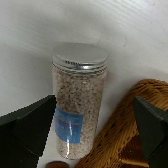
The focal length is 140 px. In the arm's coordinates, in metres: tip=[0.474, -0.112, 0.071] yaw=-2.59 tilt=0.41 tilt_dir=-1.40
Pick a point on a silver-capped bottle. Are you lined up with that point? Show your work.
Silver-capped bottle: at (78, 103)
Spot straight below the gripper: (93, 98)
Error right in the image ≈ -0.016 m
Error up in the image ≈ -0.003 m
Image right, in the arm's axes = (cos(yaw), sin(yaw)) = (cos(-2.59), sin(-2.59)) = (-0.852, -0.524)
Image up, in the arm's axes = (-sin(yaw), cos(yaw)) = (0.524, -0.852)
Move = error right × image right + error up × image up = -0.016 × (-0.852, -0.524) + (-0.003) × (0.524, -0.852) = (0.012, 0.011) m
New position = tip + move = (0.474, -0.112) + (0.012, 0.011) = (0.486, -0.101) m
Length of the move = √(0.012² + 0.011²) = 0.016 m
Lined up (within 0.02 m)? 0.016 < 0.02, so yes
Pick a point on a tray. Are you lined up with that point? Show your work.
Tray: at (126, 121)
Spot straight below the gripper: (93, 98)
Error right in the image ≈ 0.043 m
Error up in the image ≈ -0.048 m
Image right, in the arm's axes = (cos(yaw), sin(yaw)) = (cos(-2.59), sin(-2.59)) = (-0.852, -0.524)
Image up, in the arm's axes = (-sin(yaw), cos(yaw)) = (0.524, -0.852)
Move = error right × image right + error up × image up = 0.043 × (-0.852, -0.524) + (-0.048) × (0.524, -0.852) = (-0.062, 0.018) m
New position = tip + move = (0.474, -0.112) + (-0.062, 0.018) = (0.412, -0.094) m
Length of the move = √((-0.062)² + 0.018²) = 0.065 m
Lined up (within 0.02 m)? 0.065 ≥ 0.02, so no
